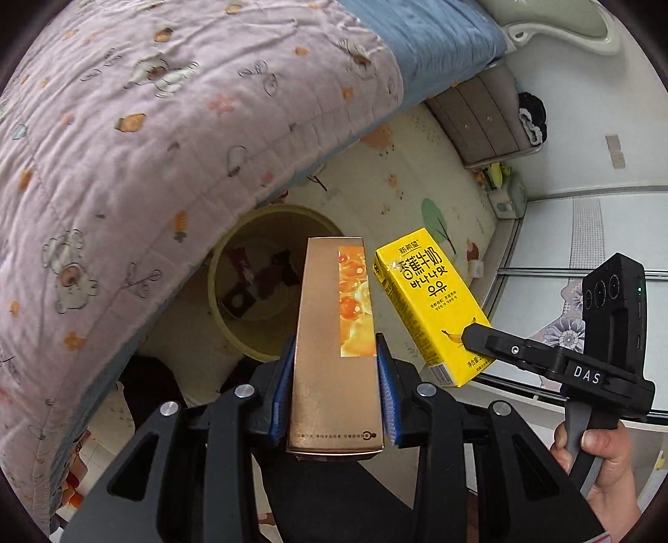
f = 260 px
Which is the more distant of the bin at (234,334) and the gold box at (334,347)? -> Between the bin at (234,334) and the gold box at (334,347), the one lying at greater depth is the bin.
What's the range from the camera to the spot at (259,417)? I need it in inches. -> Seen from the camera, the spot at (259,417) lies at a depth of 2.8 in.
From where this photo was taken, how far away is the spot at (469,222)? I need it in inches. -> In camera coordinates, the spot at (469,222) has a depth of 44.8 in.
What distance is the spot at (206,137) from the camera at? I need it in inches. -> The photo places the spot at (206,137) at a depth of 5.5 in.
Where along the depth axis is the spot at (149,379), counting from the camera? I need it in inches. -> Relative to the camera, the spot at (149,379) sits at a depth of 17.9 in.
Which has more distance from the camera: the spot at (417,277) or the spot at (543,191)? -> Of the pair the spot at (543,191) and the spot at (417,277), the one farther out is the spot at (543,191).
